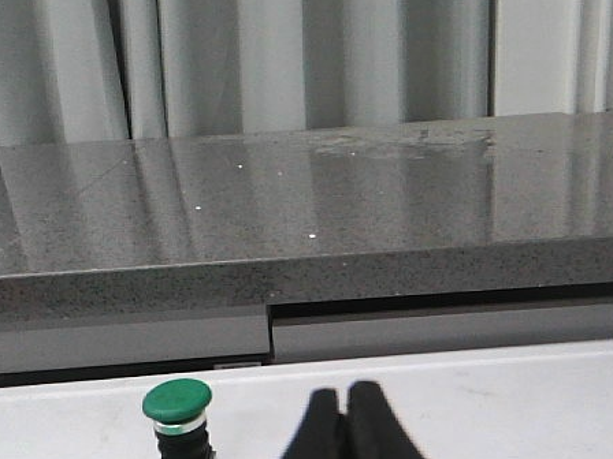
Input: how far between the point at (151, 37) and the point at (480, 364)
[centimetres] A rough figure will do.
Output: 77
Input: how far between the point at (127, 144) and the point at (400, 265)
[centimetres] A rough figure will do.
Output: 67
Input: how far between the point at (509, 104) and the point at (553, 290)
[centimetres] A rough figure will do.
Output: 64
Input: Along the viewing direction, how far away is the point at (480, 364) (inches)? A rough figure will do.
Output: 21
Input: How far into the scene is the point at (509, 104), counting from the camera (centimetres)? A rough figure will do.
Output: 112
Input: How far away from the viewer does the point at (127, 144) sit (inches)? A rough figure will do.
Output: 42
